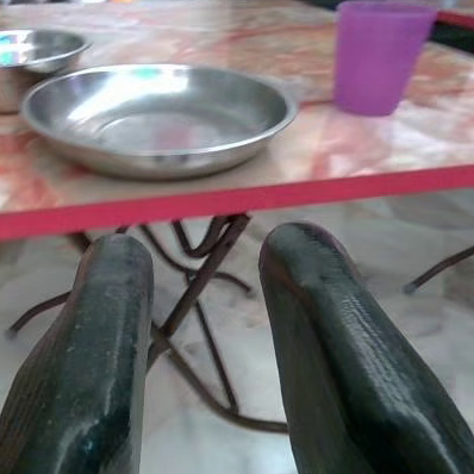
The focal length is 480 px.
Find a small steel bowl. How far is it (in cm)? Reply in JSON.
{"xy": [137, 120], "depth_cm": 38.5}
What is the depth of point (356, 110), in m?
0.41
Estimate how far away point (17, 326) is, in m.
1.18
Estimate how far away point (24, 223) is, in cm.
28.3
